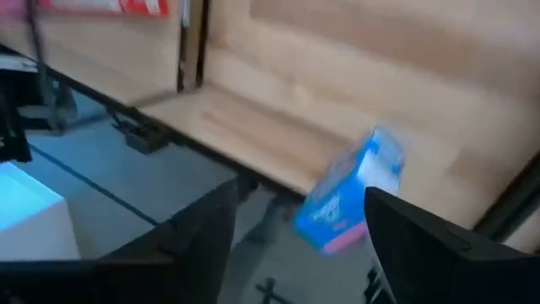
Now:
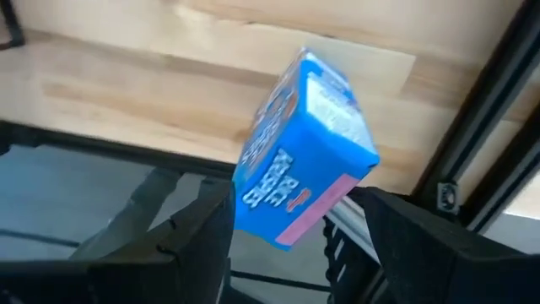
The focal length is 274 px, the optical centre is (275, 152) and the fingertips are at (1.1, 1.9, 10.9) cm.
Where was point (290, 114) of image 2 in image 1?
[346, 173]
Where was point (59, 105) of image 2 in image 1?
[205, 125]
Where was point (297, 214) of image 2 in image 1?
[339, 233]
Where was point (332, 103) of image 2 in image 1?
[376, 171]
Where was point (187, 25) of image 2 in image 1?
[301, 98]
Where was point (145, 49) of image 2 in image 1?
[268, 105]
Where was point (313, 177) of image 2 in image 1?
[353, 213]
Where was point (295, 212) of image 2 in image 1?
[336, 229]
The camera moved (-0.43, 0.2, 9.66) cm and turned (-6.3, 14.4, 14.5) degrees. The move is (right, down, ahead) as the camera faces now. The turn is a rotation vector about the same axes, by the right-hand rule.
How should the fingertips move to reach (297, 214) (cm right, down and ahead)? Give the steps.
Match in image 1: (339, 233)
Lens distortion: small
Corrected for the turn = (339, 233) rotated by (6.3, -14.4, -14.5) degrees = (282, 190)
Parallax in y = 190 − 214 = -24 px
Pixels from centre = 190 − 152 = 38 px
Depth = (focal length × move down − pixels from centre × move ahead) ÷ parallax = (274 × 0.2 − 38 × 9.66) ÷ (-24) = (54.8 − 367.08) ÷ (-24) = -312.28 ÷ (-24) = 13.0 cm
Right of the camera = (x − centre x) × depth ÷ focal length = (297 − 275) × 13.0 ÷ 274 = 1.0 cm
Down from the camera = (y − centre y) × depth ÷ focal length = (214 − 152) × 13.0 ÷ 274 = 2.9 cm
Offset = (right, down, depth) − fingertips = (1.0, 2.9, 13.0) − (1.1, 1.9, 10.9) = (-0.1, 1.0, 2.1) cm
Would the fingertips close on that exact spot? no
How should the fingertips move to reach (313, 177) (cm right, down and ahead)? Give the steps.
Match in image 1: (353, 213)
Lens distortion: small
Corrected for the turn = (353, 213) rotated by (6.3, -14.4, -14.5) degrees = (290, 169)
Parallax in x = 290 − 313 = -23 px
Pixels from centre = 290 − 275 = 15 px
Depth = (focal length × move right − pixels from centre × move ahead) ÷ parallax = (274 × (-0.43) − 15 × 9.66) ÷ (-23) = (-117.82 − 144.9) ÷ (-23) = -262.72 ÷ (-23) = 11.4 cm
Right of the camera = (x − centre x) × depth ÷ focal length = (313 − 275) × 11.4 ÷ 274 = 1.6 cm
Down from the camera = (y − centre y) × depth ÷ focal length = (177 − 152) × 11.4 ÷ 274 = 1.0 cm
Offset = (right, down, depth) − fingertips = (1.6, 1.0, 11.4) − (1.1, 1.9, 10.9) = (0.5, -0.9, 0.5) cm
Would the fingertips close on that exact spot? maybe
